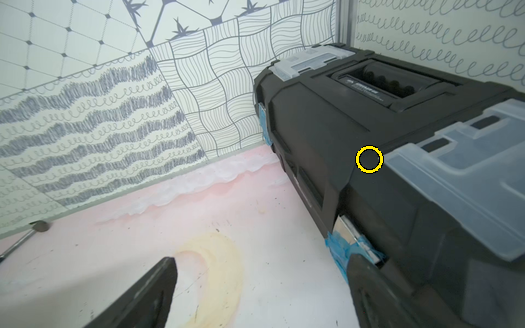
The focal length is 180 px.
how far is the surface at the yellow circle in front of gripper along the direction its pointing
2.8 inches.
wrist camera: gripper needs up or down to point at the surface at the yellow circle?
Up.
